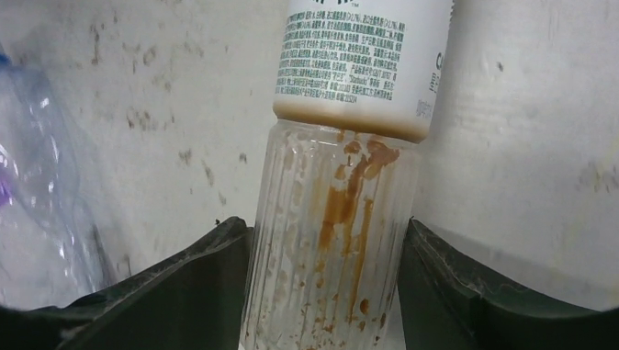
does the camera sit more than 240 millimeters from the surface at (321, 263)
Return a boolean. False
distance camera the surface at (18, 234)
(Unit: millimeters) 216 millimeters
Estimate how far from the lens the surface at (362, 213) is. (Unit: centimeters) 11.0 centimeters
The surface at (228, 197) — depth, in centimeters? 18.9 centimeters
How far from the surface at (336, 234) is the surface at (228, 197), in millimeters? 91 millimeters
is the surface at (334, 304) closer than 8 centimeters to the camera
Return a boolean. False
